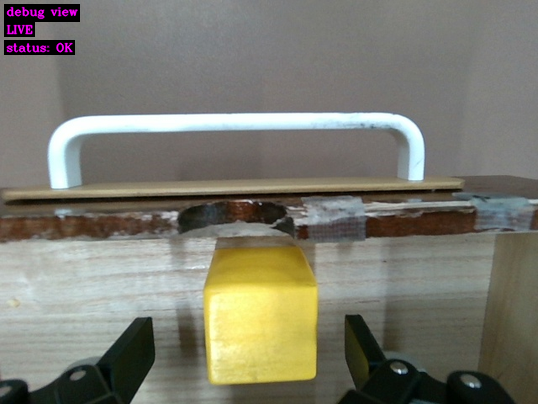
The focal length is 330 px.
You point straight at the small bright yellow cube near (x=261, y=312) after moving 0.6 cm to the right and 1.7 cm up.
